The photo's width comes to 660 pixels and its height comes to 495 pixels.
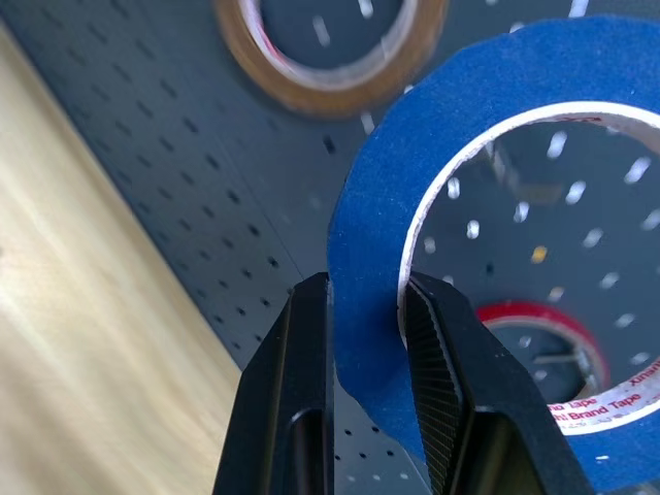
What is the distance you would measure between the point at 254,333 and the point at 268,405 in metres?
0.238

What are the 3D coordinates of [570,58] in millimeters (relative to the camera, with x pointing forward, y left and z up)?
(86, -53, 41)

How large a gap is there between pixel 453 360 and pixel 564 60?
6.9 cm

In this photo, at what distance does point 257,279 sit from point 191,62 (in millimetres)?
132

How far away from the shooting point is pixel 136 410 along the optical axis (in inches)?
10.21

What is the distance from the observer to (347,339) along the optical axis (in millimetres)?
99

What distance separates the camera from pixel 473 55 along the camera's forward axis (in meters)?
0.089

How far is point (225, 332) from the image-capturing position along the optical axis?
30.1 centimetres

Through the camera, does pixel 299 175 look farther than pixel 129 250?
No

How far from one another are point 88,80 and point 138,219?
0.090m

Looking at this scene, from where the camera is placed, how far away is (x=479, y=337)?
0.228 feet

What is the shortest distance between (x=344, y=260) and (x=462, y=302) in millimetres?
29

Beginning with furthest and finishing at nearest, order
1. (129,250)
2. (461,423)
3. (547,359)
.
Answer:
(129,250) > (547,359) > (461,423)

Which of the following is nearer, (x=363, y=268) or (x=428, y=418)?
(x=428, y=418)

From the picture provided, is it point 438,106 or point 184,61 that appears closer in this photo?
point 438,106

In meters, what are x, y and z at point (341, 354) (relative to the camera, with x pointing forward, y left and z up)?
(0.100, -0.004, -0.026)

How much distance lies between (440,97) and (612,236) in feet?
0.378

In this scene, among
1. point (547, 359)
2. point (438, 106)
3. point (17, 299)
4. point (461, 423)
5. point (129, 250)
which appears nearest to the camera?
point (461, 423)

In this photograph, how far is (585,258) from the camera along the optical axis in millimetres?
166

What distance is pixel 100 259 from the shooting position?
26.7 cm

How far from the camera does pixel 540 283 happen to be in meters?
0.176

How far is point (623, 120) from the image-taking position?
8.9 centimetres

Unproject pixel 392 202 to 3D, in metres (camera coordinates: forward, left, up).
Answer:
(0.094, -0.016, 0.010)
